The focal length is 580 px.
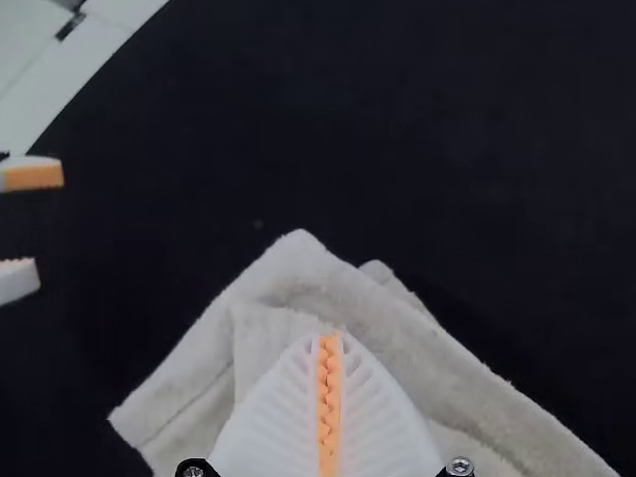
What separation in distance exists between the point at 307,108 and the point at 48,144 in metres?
0.266

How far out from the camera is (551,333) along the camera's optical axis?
0.199 meters

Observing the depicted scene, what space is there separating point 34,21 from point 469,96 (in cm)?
67.3

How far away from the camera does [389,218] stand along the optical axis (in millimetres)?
258

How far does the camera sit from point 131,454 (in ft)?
0.815

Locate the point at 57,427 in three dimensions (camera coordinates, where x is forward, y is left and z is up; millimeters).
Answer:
(279, 149, -108)

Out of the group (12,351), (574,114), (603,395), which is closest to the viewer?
(603,395)

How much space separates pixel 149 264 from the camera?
31.1 centimetres

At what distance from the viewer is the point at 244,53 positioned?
382 millimetres

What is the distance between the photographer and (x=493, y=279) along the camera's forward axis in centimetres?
22.1

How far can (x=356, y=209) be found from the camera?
269mm

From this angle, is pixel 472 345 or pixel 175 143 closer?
pixel 472 345

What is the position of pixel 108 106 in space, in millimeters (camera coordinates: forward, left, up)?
(430, 172, 110)

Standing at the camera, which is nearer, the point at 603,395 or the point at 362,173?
the point at 603,395

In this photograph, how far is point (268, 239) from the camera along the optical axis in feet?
0.926

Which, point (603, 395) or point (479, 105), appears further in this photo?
point (479, 105)

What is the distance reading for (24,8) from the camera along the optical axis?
68.9 centimetres

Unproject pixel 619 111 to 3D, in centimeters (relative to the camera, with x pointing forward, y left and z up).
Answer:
(23.4, -14.6, 6.2)

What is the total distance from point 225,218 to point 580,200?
7.13 inches

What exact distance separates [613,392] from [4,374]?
0.356 metres

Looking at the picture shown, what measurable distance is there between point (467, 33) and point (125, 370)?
0.267m

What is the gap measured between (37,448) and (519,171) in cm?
30.1

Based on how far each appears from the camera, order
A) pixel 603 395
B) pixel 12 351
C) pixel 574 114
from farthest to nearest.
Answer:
pixel 12 351
pixel 574 114
pixel 603 395
